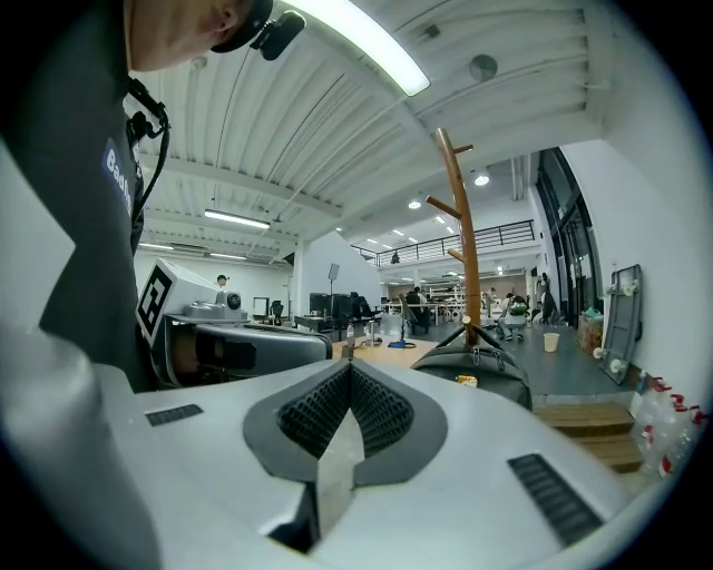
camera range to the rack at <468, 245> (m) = 0.34
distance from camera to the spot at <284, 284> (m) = 5.11
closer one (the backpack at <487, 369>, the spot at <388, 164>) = backpack at <487, 369>
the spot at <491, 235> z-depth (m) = 4.17
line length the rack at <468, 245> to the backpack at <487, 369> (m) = 0.26
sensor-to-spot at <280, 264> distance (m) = 5.03
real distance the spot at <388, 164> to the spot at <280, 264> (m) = 4.38
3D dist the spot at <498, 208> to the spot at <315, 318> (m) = 5.79
